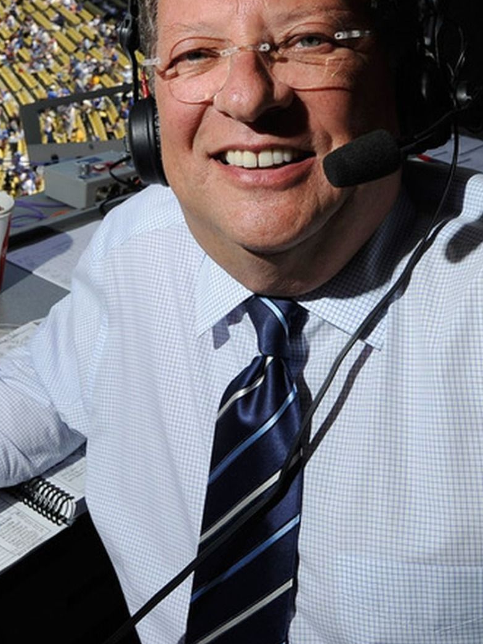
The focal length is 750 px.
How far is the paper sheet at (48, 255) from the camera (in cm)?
123.8
